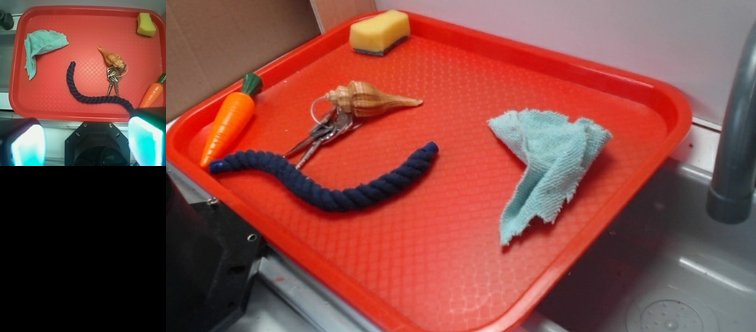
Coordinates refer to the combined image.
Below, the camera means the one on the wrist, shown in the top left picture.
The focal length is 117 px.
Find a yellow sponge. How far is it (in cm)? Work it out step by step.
Pixel: (146, 25)
Opposite edges: (146, 36), (147, 12)
Size in the image = √((147 − 146)² + (36 − 12)²) = 24 px
Physical size ≈ 6.2 cm
Depth = focal length × physical size ÷ size in the image = 117 × 6.2 ÷ 24 = 30.2 cm
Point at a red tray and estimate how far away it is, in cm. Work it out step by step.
Pixel: (86, 23)
Opposite edges: (90, 120), (93, 6)
Size in the image = √((93 − 90)² + (120 − 6)²) = 114 px
Physical size ≈ 29.6 cm
Depth = focal length × physical size ÷ size in the image = 117 × 29.6 ÷ 114 = 30.4 cm
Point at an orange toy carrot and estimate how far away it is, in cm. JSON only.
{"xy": [152, 94], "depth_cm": 28.0}
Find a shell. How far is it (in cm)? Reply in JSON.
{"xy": [112, 58], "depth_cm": 27.0}
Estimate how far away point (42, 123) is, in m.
0.286
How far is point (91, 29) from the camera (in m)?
0.310
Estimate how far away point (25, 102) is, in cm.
28.7
